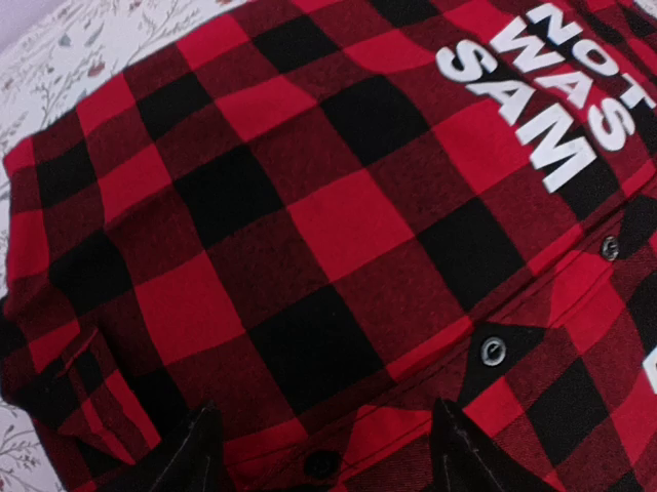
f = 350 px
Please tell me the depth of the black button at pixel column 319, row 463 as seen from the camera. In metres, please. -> About 0.118 m
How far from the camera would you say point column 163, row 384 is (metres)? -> About 0.129 m
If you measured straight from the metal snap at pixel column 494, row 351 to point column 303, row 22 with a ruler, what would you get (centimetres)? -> About 20.4 cm
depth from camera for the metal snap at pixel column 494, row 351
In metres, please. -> About 0.127 m
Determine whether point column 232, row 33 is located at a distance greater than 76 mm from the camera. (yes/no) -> Yes
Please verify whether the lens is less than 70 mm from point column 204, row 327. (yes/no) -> No
